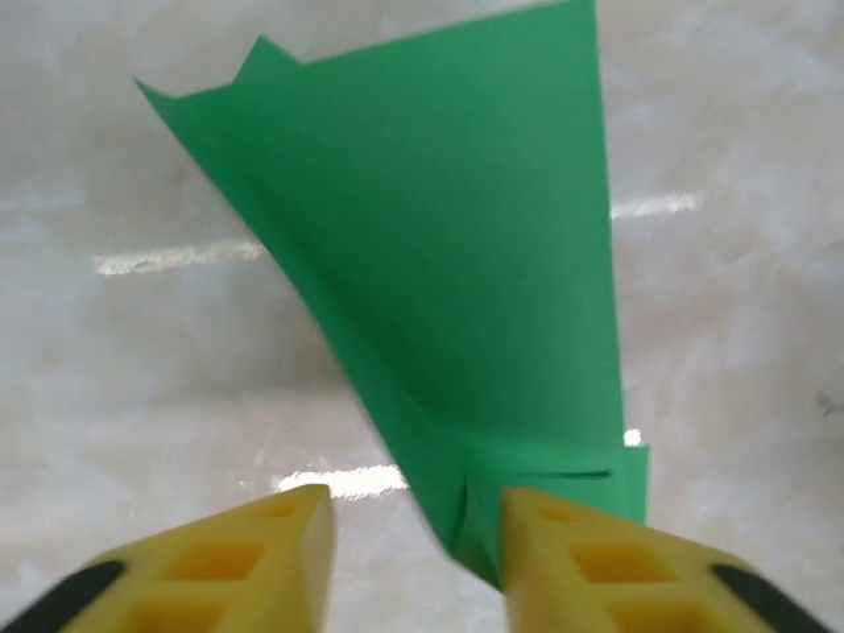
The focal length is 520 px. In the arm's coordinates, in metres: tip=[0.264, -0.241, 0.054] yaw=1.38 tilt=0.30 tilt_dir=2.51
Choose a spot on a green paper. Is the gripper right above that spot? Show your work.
Green paper: pixel (417, 177)
Going straight down, the gripper lands at: (396, 425)
Gap right in the image ≈ 0.005 m
Gap up in the image ≈ 0.061 m
Image right, in the arm's axes = (cos(yaw), sin(yaw)) = (cos(1.38), sin(1.38)) = (0.190, 0.982)
Image up, in the arm's axes = (-sin(yaw), cos(yaw)) = (-0.982, 0.190)
Move = gap right × image right + gap up × image up = 0.005 × (0.190, 0.982) + 0.061 × (-0.982, 0.190) = (-0.059, 0.017) m
New position = tip + move = (0.264, -0.241) + (-0.059, 0.017) = (0.205, -0.224) m
Length of the move = √((-0.059)² + 0.017²) = 0.061 m
Lined up (within 0.02 m)? 0.061 ≥ 0.02, so no
